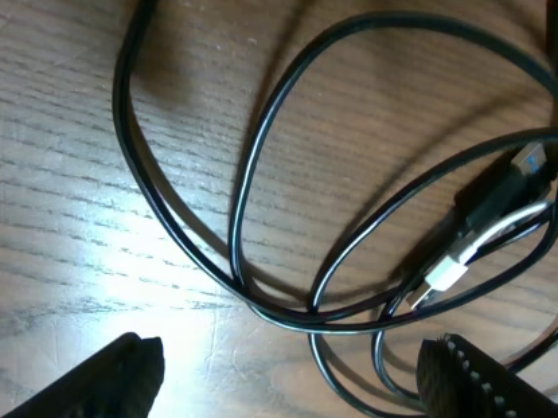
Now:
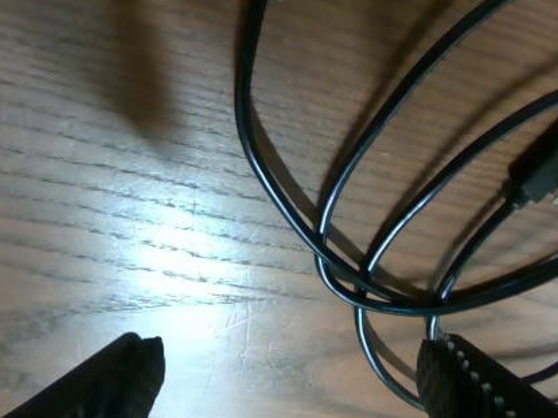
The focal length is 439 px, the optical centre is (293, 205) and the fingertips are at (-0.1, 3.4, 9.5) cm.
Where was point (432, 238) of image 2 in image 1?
[384, 256]
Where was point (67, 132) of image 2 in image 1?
[57, 147]
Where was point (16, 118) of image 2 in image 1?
[11, 133]
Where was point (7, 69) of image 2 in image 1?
[6, 89]
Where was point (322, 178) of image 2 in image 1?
[287, 197]
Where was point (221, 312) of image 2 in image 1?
[190, 317]
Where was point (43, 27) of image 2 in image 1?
[43, 54]
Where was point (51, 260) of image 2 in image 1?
[34, 262]
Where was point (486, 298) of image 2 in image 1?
[432, 310]
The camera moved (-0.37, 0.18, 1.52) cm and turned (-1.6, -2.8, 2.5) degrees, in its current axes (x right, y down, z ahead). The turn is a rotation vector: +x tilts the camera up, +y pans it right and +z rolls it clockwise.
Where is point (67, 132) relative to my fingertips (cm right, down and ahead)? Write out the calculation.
Same point in image 1: (57, 147)
Lens distortion: small
Without the rotation = (57, 147) rotated by (1.6, 2.8, -2.5) degrees = (81, 146)
Parallax in x = 81 - 67 = 14 px
Pixels from centre = 81 - 293 = -212 px
Depth = (focal length × move right - pixels from centre × move ahead) / parallax = (439 × (-0.37) - (-212) × 1.52) / 14 = (-162.43 - (-322.24)) / 14 = 159.81 / 14 = 11.4 cm
Right of the camera = (x - centre x) × depth / focal length = (67 - 293) × 11.4 / 439 = -5.9 cm
Down from the camera = (y - centre y) × depth / focal length = (132 - 205) × 11.4 / 439 = -1.9 cm
Offset = (right, down, depth) - fingertips = (-5.9, -1.9, 11.4) - (-0.1, 3.4, 9.5) = (-5.8, -5.3, 1.9) cm
Between the fingers? no
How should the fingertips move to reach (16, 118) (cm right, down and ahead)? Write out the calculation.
Same point in image 1: (11, 133)
Lens distortion: small
Without the rotation = (11, 133) rotated by (1.6, 2.8, -2.5) degrees = (36, 134)
Parallax in x = 36 - 16 = 20 px
Pixels from centre = 36 - 293 = -257 px
Depth = (focal length × move right - pixels from centre × move ahead) / parallax = (439 × (-0.37) - (-257) × 1.52) / 20 = (-162.43 - (-390.64)) / 20 = 228.21 / 20 = 11.4 cm
Right of the camera = (x - centre x) × depth / focal length = (16 - 293) × 11.4 / 439 = -7.2 cm
Down from the camera = (y - centre y) × depth / focal length = (118 - 205) × 11.4 / 439 = -2.3 cm
Offset = (right, down, depth) - fingertips = (-7.2, -2.3, 11.4) - (-0.1, 3.4, 9.5) = (-7.1, -5.7, 1.9) cm
Between the fingers? no
